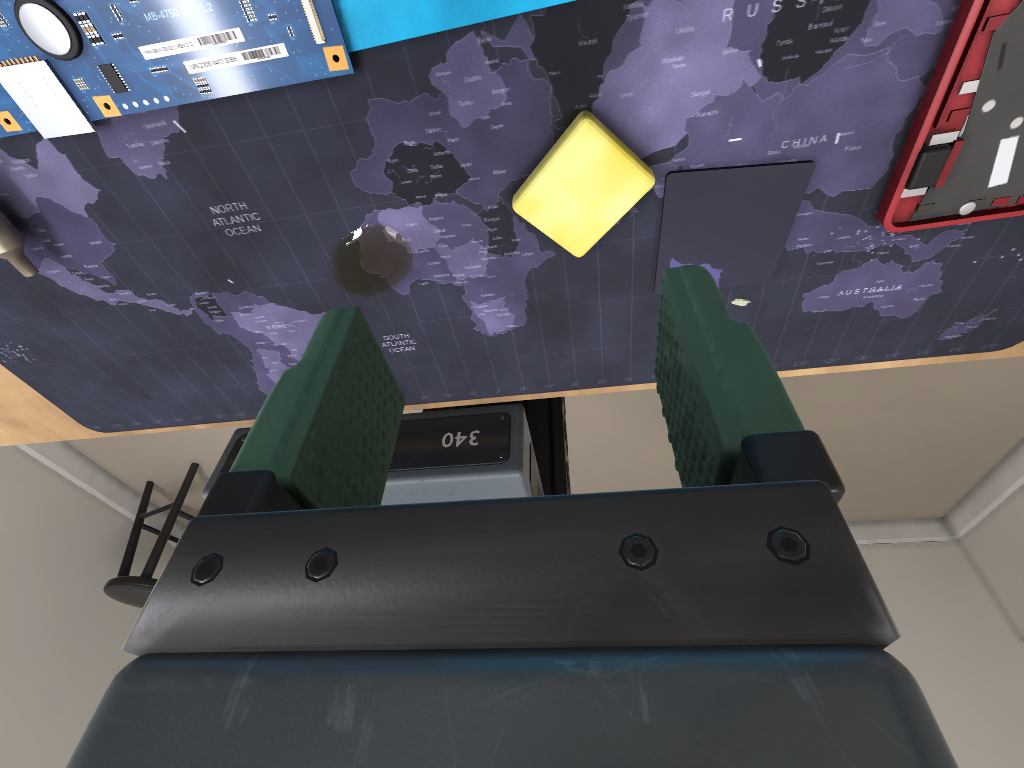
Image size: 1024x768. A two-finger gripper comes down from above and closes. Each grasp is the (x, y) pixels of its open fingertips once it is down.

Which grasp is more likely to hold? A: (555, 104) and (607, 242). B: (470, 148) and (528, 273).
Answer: A

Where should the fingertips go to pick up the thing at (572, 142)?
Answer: [[528, 141], [626, 224]]

